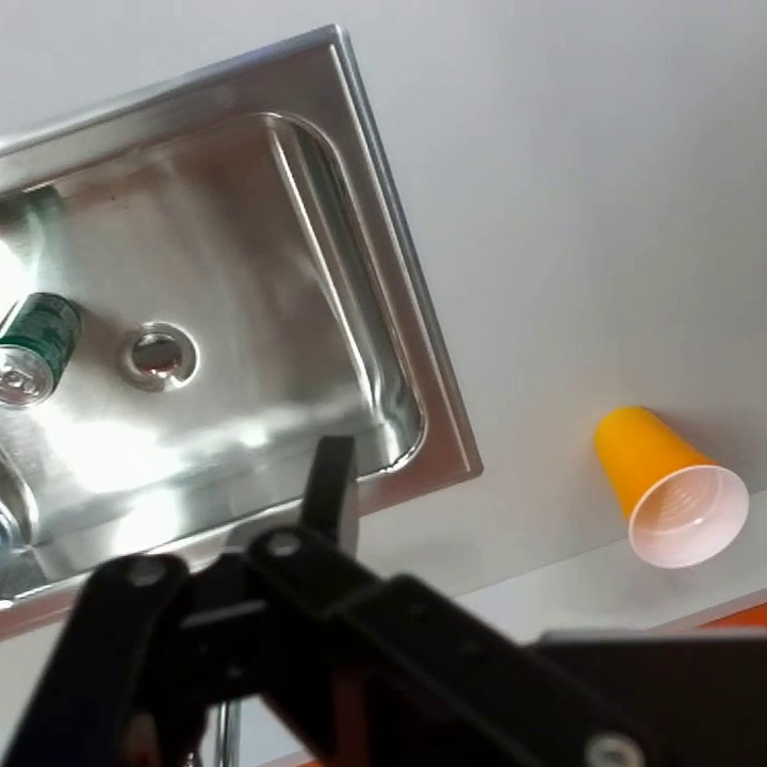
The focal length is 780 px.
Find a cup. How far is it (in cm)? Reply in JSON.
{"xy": [647, 459], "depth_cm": 59.3}
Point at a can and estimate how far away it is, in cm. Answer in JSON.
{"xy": [41, 330], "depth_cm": 58.8}
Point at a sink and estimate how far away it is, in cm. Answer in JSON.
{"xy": [391, 256], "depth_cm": 56.7}
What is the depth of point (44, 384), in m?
0.58
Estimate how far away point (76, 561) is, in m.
0.69
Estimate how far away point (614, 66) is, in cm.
53.0
